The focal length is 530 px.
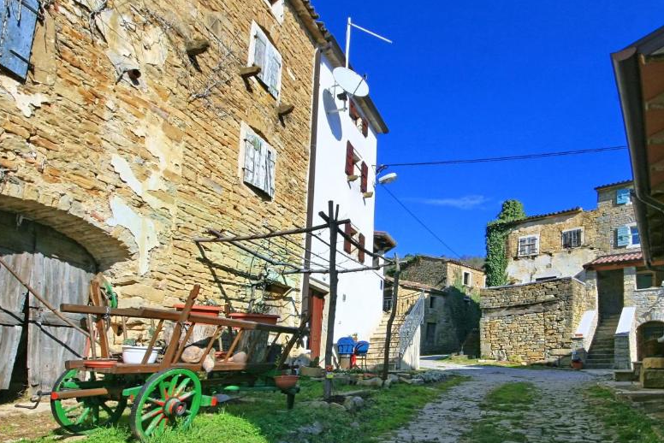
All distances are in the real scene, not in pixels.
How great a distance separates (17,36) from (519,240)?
28.3m

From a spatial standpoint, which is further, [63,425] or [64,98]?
[64,98]

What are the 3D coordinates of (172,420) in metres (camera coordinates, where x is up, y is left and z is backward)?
(-1.83, 1.46, -4.87)

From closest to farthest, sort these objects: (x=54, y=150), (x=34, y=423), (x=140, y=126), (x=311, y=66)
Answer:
(x=34, y=423), (x=54, y=150), (x=140, y=126), (x=311, y=66)

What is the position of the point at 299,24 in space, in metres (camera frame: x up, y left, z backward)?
(5.07, 0.80, -14.05)

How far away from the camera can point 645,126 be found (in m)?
5.78

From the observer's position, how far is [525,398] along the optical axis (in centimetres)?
923

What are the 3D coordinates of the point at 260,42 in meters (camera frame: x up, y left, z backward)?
(3.90, 1.54, -11.92)

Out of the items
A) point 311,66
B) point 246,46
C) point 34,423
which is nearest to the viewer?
point 34,423

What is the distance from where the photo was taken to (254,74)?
11.3m

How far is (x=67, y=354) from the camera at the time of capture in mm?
7133

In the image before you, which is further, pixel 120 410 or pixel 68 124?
pixel 68 124

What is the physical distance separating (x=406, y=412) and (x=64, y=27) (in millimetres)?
7164

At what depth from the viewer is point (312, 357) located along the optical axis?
13675 millimetres

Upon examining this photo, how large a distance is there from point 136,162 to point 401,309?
17520mm

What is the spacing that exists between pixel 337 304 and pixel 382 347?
8.24 feet

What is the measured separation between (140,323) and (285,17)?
8565 millimetres

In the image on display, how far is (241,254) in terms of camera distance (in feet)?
35.3

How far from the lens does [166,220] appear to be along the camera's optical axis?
8601 millimetres

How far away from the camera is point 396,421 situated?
7349 millimetres

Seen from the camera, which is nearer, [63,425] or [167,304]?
[63,425]

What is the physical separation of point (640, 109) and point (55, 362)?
7581 mm

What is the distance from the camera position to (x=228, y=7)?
10914 mm
